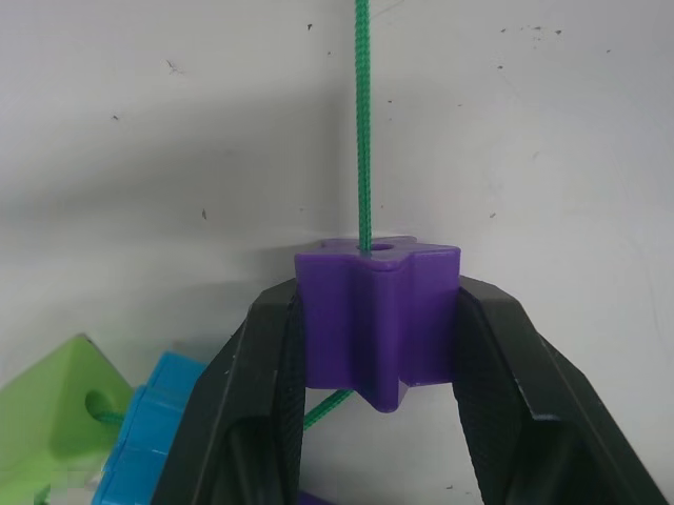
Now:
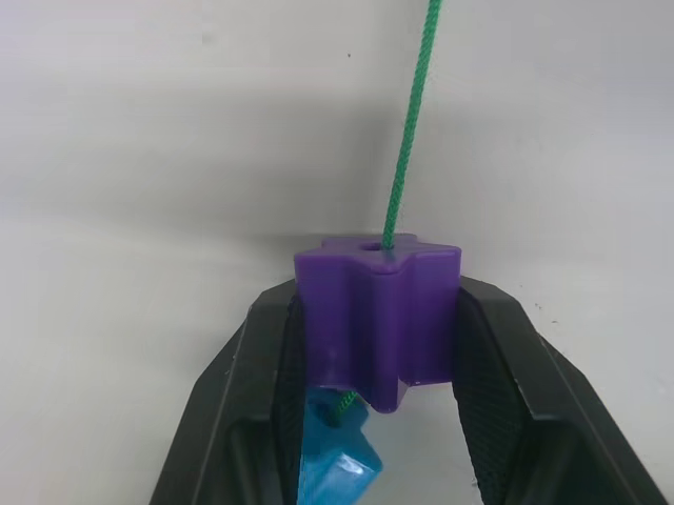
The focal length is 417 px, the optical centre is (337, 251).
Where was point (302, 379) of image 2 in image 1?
on the gripper
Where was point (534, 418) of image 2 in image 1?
on the gripper
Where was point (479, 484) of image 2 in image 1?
on the gripper
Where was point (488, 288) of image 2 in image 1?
on the gripper
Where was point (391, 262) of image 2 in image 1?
moved
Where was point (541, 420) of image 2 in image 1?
on the gripper
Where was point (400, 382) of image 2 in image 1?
on the gripper
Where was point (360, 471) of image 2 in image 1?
out of view
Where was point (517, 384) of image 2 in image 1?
on the gripper
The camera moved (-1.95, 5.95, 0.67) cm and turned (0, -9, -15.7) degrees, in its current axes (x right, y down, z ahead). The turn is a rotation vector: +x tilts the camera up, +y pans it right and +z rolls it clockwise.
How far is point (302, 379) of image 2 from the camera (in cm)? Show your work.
In image 1: it moves with the camera, so can't triangulate
Depth by eye ≈ 8.2 cm
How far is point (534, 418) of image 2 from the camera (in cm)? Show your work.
In image 1: it moves with the camera, so can't triangulate
Depth by eye ≈ 5.7 cm
